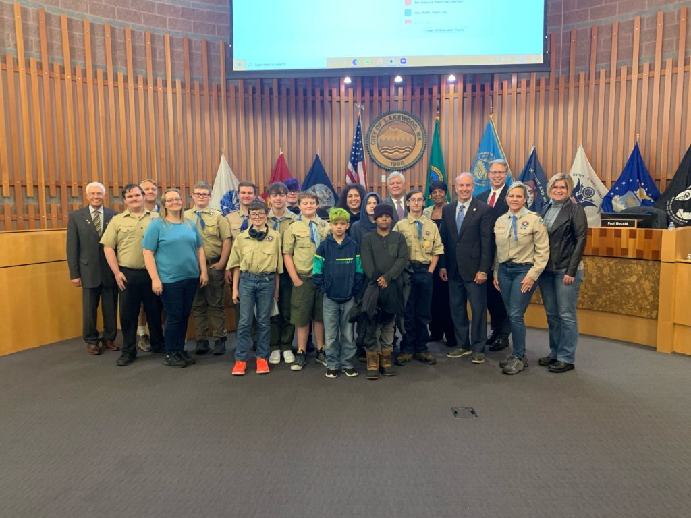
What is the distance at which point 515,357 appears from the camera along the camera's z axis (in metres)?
3.67

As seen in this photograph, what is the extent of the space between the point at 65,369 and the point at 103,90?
4.09m

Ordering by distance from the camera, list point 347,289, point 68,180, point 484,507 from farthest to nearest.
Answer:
point 68,180 > point 347,289 > point 484,507

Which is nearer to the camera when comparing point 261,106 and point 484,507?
point 484,507

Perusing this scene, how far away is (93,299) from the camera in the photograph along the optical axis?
13.9 feet

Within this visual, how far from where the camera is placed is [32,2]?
5.82 meters

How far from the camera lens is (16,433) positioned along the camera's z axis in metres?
2.69

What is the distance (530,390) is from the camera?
3.27 metres

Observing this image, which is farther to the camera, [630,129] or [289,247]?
[630,129]

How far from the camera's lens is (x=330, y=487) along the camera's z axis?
7.02ft

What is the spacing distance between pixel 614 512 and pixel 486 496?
1.64 feet

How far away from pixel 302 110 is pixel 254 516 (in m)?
6.16

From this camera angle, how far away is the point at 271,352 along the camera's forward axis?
3971 millimetres

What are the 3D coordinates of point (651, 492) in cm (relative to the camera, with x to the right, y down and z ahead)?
(133, 102, 208)

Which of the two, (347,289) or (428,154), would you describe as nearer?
(347,289)

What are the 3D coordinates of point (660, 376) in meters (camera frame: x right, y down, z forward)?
(2.31, 0.86, 3.51)

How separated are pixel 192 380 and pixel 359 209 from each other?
6.30 ft

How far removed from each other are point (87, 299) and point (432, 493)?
3449 millimetres

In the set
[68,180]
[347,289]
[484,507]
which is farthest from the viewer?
[68,180]

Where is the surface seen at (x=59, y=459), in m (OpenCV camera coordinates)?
(-1.43, 1.01, 2.40)

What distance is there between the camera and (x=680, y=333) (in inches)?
157

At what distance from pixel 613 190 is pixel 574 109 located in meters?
1.27

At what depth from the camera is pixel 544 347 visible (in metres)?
4.29
